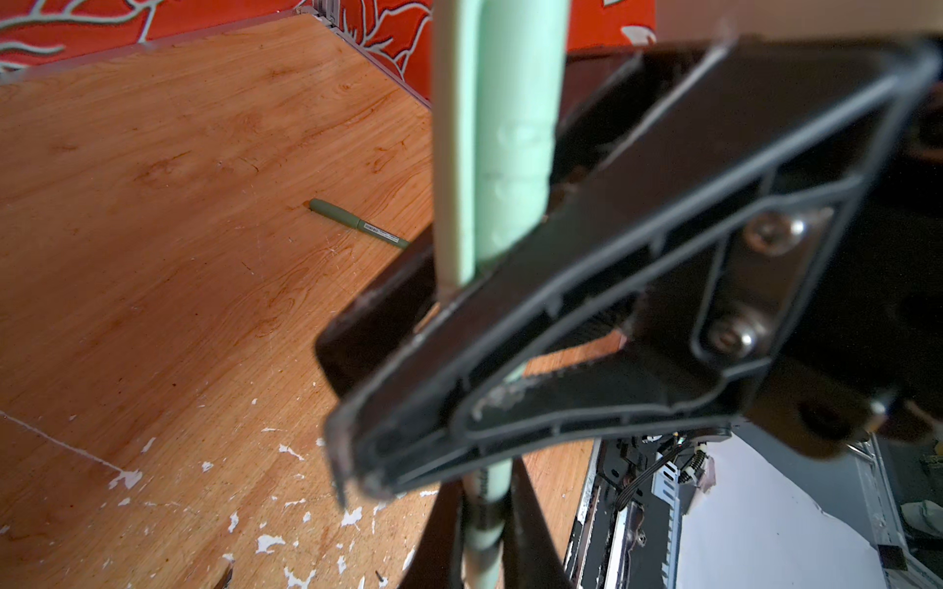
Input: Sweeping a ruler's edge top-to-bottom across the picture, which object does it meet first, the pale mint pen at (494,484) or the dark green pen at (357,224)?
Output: the dark green pen
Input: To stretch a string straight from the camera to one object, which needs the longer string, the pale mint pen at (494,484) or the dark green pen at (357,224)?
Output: the dark green pen
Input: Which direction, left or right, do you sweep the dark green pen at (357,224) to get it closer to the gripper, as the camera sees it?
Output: right
